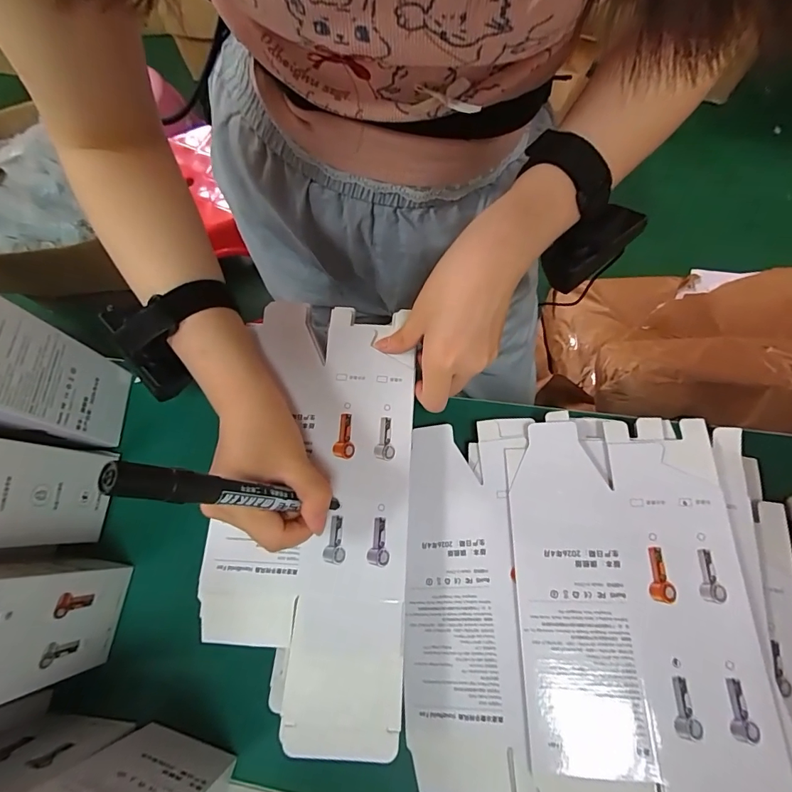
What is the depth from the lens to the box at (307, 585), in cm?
30.7
